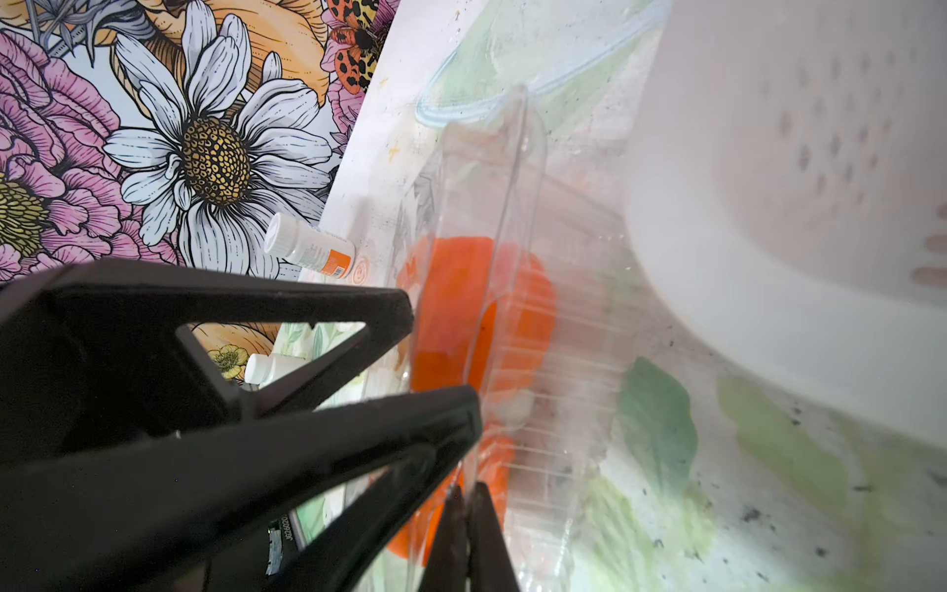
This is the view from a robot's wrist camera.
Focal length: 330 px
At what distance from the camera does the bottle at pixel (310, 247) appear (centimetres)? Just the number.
33.5
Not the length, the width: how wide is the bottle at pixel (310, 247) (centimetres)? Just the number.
3.8
